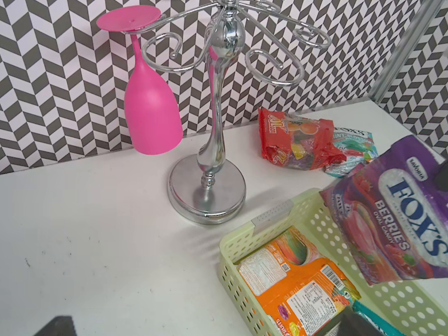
Input: how much further forward from the fingertips to the purple candy bag at (413, 231)
Output: 16.5 cm
Input: how far forward must the claw go to be level with the pale-green basket at (399, 300)
Output: 19.5 cm
Input: Left/right offset of the orange candy bag at (297, 283) with respect to the end effector?
Output: Right by 15.8 cm
